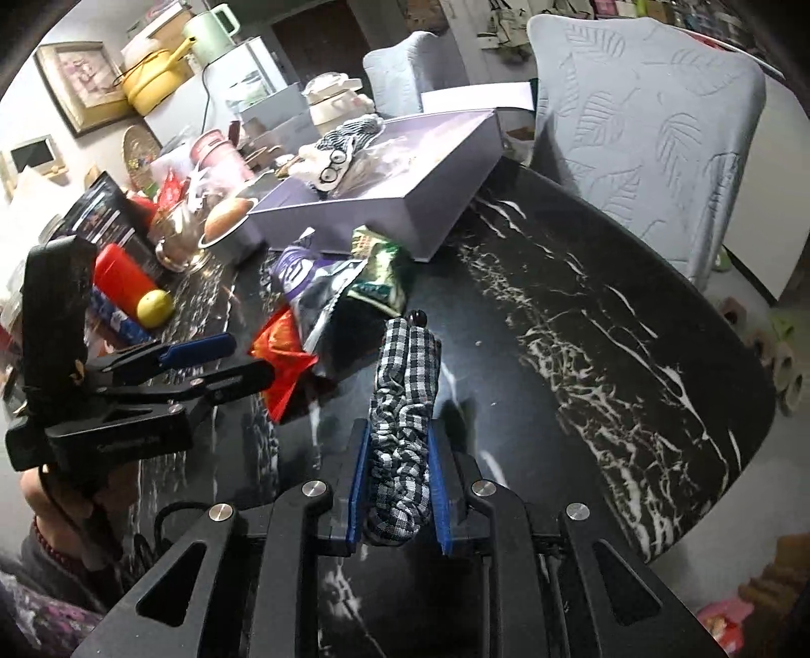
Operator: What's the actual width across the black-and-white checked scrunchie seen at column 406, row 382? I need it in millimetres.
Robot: 20 millimetres
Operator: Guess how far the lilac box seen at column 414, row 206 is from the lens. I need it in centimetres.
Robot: 19.8 centimetres
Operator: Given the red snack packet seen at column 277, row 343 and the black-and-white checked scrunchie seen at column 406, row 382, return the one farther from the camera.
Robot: the red snack packet
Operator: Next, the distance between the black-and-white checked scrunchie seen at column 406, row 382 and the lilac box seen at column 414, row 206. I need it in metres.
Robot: 0.134 metres
